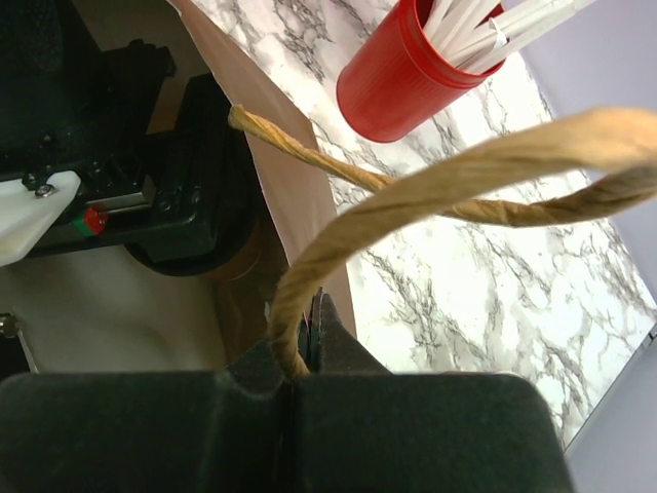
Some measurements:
In camera coordinates, the surface at [566, 451] has a depth of 52.3 centimeters.
The surface at [455, 468] and the surface at [29, 143] differ in depth, and the closer of them is the surface at [455, 468].
Of the surface at [128, 145] and the surface at [215, 97], the camera is closer to the surface at [128, 145].
The distance from the camera to the surface at [132, 142] is 12.9 centimeters.
The surface at [511, 84] lies at roughly 57.8 centimeters from the camera.
